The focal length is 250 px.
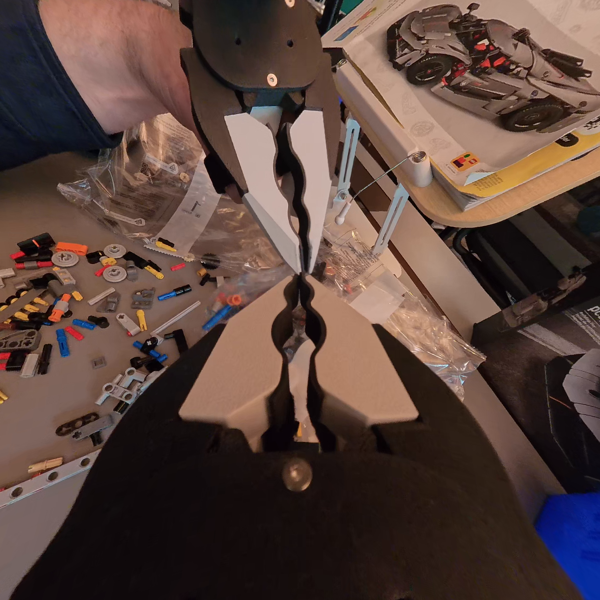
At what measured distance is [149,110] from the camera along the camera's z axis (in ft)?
0.706

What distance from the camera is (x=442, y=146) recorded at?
0.225 m

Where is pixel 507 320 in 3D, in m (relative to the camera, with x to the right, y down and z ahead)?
(0.289, 0.029, 0.352)

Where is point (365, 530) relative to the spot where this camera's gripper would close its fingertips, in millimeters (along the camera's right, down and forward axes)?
(10, 54, -110)

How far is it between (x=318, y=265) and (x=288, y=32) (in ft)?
0.691

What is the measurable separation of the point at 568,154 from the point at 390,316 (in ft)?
0.653

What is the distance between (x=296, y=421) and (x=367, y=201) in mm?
455

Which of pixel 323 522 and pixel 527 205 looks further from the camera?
pixel 527 205

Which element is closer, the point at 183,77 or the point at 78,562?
the point at 78,562

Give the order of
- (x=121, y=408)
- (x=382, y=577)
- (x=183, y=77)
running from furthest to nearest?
(x=121, y=408)
(x=183, y=77)
(x=382, y=577)

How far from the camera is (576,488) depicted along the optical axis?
0.296 metres

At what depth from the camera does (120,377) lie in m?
0.202

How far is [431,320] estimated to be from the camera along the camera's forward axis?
32.3cm

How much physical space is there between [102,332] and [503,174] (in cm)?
35.7

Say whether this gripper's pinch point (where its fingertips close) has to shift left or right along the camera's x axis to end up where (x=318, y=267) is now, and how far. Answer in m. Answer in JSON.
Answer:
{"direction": "right", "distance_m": 0.023}

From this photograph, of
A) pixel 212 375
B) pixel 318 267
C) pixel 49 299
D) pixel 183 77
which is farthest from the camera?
pixel 318 267

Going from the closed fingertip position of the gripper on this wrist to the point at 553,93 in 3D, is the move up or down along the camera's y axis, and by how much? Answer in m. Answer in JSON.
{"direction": "up", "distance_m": 0.149}

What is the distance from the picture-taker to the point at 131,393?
0.651ft

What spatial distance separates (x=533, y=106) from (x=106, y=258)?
1.312 ft

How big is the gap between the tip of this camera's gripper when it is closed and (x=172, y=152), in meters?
0.310

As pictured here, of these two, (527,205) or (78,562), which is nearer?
(78,562)

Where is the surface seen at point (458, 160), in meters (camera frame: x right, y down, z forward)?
(0.135, -0.119, 0.214)

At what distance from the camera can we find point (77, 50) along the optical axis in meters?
0.176

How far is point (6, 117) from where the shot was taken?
187 mm

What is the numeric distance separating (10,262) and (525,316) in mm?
562

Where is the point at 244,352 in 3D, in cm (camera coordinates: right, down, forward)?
(-1.8, 1.7, 8.2)

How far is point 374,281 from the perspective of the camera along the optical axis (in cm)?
30.3
